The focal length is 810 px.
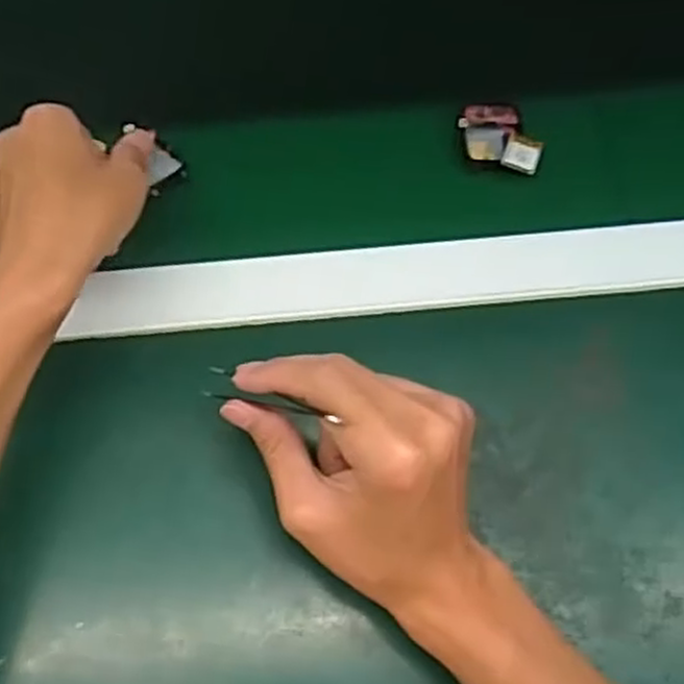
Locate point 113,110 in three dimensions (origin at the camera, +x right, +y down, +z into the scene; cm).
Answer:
(-19.0, -18.9, 67.1)

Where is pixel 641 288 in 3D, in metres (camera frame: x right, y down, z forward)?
(0.166, -0.028, 0.485)

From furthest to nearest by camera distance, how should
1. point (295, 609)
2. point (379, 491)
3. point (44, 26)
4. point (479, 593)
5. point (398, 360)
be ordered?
point (44, 26) > point (398, 360) > point (295, 609) > point (479, 593) > point (379, 491)

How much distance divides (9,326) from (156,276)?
0.14m

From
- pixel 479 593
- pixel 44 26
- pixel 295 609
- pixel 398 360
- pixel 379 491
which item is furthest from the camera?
pixel 44 26

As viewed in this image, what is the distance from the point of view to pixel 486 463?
43.4cm

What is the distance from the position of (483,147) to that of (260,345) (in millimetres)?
184

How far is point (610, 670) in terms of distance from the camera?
0.40m

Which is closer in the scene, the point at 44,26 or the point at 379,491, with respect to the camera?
the point at 379,491

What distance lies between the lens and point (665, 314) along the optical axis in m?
0.48

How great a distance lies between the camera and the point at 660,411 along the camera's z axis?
0.46 meters

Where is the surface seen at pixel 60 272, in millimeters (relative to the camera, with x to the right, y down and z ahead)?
(-127, -31, 359)

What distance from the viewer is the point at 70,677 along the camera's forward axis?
378 millimetres

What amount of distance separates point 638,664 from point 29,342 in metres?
0.33

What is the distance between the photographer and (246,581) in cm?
41.0

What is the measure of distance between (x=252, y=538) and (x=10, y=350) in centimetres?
15.8

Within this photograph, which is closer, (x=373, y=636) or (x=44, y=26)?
(x=373, y=636)

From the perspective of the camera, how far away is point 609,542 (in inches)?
16.89

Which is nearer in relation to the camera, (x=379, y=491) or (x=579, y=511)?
(x=379, y=491)

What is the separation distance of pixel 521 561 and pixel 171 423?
0.20m

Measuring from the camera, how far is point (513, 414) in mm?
447

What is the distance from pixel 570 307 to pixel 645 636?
0.18 meters

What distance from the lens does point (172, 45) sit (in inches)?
25.91
